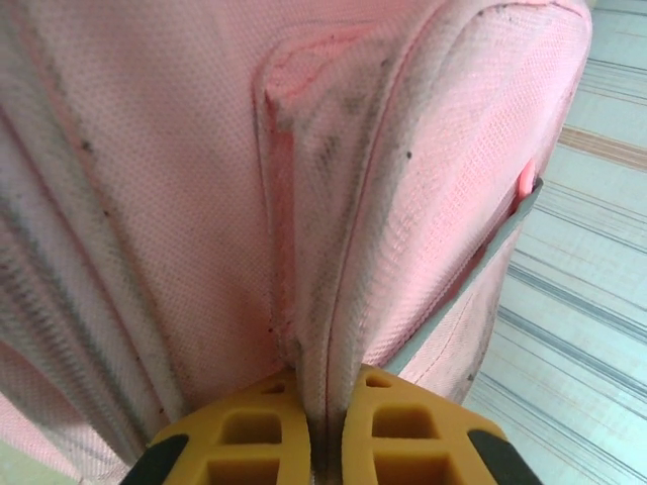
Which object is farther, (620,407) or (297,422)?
(620,407)

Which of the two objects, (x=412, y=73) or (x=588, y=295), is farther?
(x=588, y=295)

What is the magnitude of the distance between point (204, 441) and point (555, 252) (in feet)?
2.240

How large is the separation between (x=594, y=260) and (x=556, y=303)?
86mm

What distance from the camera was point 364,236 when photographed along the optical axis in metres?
0.066

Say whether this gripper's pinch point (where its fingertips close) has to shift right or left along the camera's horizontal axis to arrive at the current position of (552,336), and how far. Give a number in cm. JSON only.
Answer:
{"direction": "right", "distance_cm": 36.8}

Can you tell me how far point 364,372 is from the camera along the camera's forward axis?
0.272 ft

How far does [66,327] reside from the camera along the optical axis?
0.213 ft

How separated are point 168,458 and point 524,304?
0.688 meters

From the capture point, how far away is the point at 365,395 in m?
0.075

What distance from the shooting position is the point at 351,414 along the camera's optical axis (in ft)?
0.225

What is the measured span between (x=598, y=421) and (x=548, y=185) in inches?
14.39

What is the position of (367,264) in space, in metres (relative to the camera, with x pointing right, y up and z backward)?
(0.008, -0.004, -0.067)

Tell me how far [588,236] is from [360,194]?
2.197ft

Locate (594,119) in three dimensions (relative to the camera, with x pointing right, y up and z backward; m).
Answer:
(0.425, 0.185, -0.600)

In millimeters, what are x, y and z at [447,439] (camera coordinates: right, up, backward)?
(20, -31, -61)

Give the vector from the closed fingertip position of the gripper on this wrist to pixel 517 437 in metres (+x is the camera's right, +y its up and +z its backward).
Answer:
(0.323, -0.289, -0.545)

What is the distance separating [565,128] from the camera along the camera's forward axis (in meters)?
0.620

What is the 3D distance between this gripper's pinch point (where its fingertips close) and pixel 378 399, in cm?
2.3

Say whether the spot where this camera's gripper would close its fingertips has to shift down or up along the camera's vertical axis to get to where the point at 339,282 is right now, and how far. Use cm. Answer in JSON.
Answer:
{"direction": "up", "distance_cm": 2.7}

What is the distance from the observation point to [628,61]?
58.2cm

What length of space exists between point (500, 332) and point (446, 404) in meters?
0.663

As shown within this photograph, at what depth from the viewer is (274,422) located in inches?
2.94

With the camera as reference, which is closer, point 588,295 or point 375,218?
point 375,218

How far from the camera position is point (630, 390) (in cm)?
56.3
